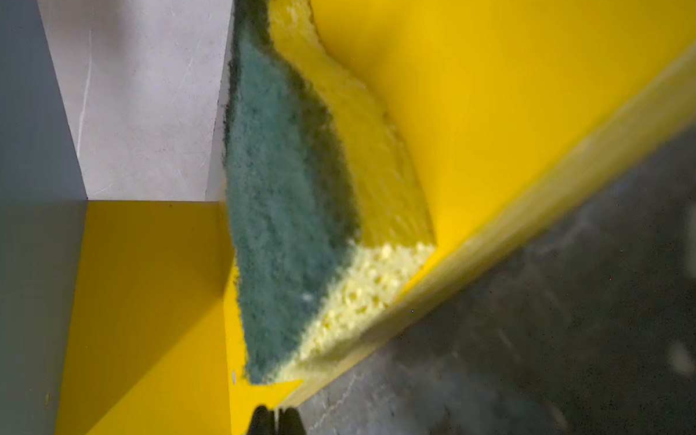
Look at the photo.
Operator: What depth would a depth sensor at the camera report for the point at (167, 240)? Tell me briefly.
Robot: Approximately 33.0cm.
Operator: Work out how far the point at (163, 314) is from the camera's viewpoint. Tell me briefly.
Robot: Close to 29.9cm.
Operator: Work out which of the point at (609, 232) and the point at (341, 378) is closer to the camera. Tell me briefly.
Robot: The closer one is the point at (609, 232).
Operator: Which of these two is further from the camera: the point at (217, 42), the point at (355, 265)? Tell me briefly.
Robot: That would be the point at (217, 42).
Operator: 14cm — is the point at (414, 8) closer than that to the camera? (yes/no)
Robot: yes
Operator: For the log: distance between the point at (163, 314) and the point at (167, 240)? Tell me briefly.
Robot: About 6.4cm.
